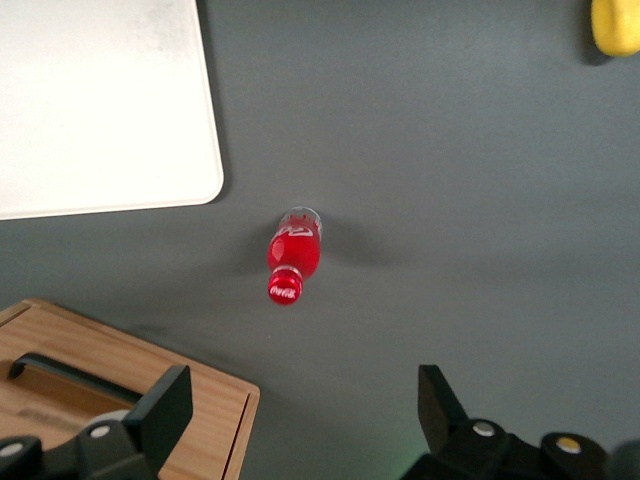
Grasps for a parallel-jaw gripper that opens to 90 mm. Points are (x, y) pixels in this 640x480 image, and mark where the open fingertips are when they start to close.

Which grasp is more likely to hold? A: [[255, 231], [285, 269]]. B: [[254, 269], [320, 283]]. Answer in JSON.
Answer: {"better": "B", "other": "finger_hits_object"}

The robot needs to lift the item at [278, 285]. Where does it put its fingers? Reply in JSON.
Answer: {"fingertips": [[259, 271], [315, 282]]}

